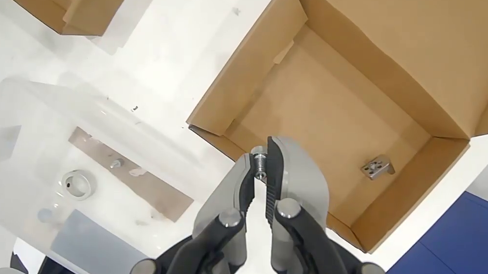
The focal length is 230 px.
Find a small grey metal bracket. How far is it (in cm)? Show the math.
Position in the image: (376, 167)
Edges: (365, 174), (390, 162)
Size in pixels = √((390 − 365)² + (174 − 162)²) = 28 px
True size ≈ 4.1 cm
Depth = focal length × true size ÷ size in pixels = 230 × 4.1 ÷ 28 = 33.7 cm
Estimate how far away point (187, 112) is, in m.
0.354
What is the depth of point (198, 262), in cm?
7.2
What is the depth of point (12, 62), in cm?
32.4
